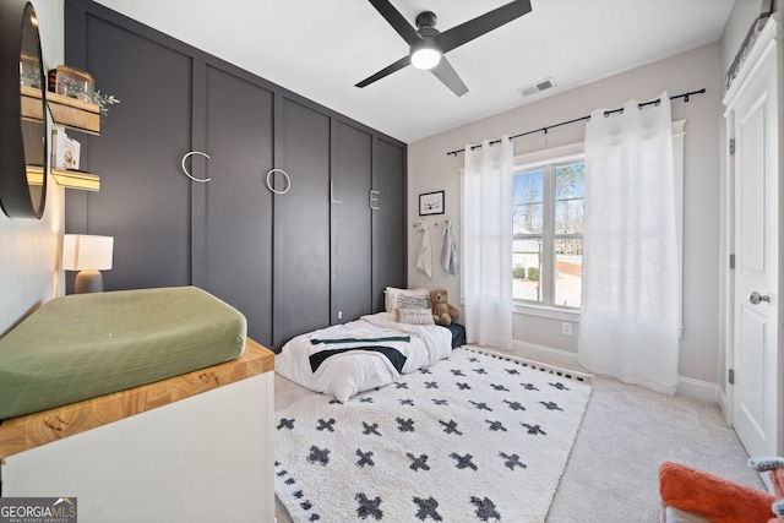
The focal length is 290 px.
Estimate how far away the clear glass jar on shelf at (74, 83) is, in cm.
138.7
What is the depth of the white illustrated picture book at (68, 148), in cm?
140.2
